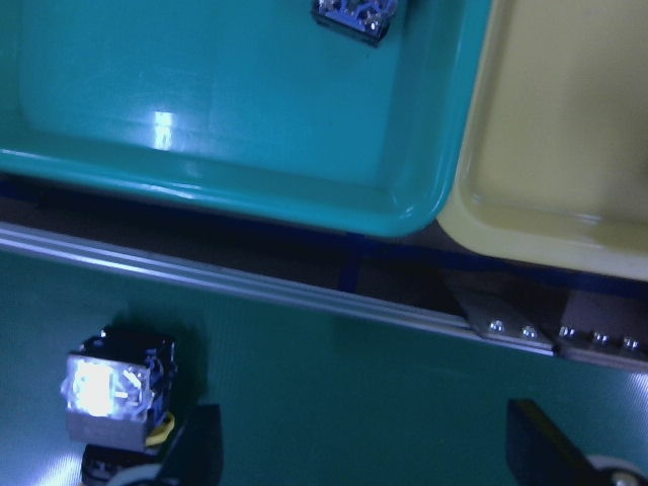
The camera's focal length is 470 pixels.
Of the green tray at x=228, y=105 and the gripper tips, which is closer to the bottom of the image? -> the gripper tips
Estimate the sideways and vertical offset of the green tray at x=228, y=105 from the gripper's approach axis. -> left by 6.3 cm, up by 11.9 cm
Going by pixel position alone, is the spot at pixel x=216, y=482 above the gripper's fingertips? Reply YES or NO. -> NO
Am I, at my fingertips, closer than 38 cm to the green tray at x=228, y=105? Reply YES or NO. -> YES
